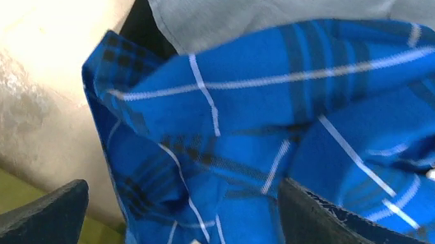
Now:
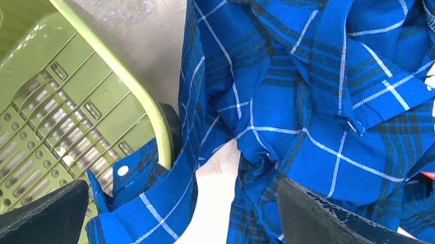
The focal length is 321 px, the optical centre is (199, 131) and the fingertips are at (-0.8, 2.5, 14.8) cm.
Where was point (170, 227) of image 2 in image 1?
out of view
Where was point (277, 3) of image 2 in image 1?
[229, 138]
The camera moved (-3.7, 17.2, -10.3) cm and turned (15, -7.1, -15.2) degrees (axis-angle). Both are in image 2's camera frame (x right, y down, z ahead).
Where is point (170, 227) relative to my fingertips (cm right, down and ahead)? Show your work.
In image 1: out of view, so can't triangulate
Estimated depth ≈ 24.4 cm
Right of the camera = (x - centre x) * depth / focal length = (170 - 199) * 24.4 / 321 = -2.2 cm
Down from the camera = (y - centre y) * depth / focal length = (227 - 131) * 24.4 / 321 = 7.3 cm
From the fingertips = (right, down, depth) - fingertips = (-2.2, 7.3, 24.4) - (-0.8, 2.5, 14.8) = (-1.4, 4.8, 9.6) cm
Is that point where the fingertips would close? no
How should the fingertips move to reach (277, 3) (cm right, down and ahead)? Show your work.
In image 1: (229, 138)
Lens distortion: small
Corrected for the turn = (229, 138) rotated by (-15, 7.1, 15.2) degrees = (257, 238)
Disparity in y = 238 - 3 = 235 px
Pixels from centre = 238 - 131 = 107 px
Depth = (focal length * move down - pixels from centre * move ahead) / disparity = (321 * 17.2 - 107 * (-10.3)) / 235 = (5521.2 - (-1102.1)) / 235 = 6623.3 / 235 = 28.2 cm
Right of the camera ≈ 6.9 cm
Down from the camera ≈ -11.4 cm
From the fingertips = (right, down, depth) - fingertips = (6.9, -11.4, 28.2) - (-0.8, 2.5, 14.8) = (7.7, -13.9, 13.4) cm
Is that point where the fingertips would close? no
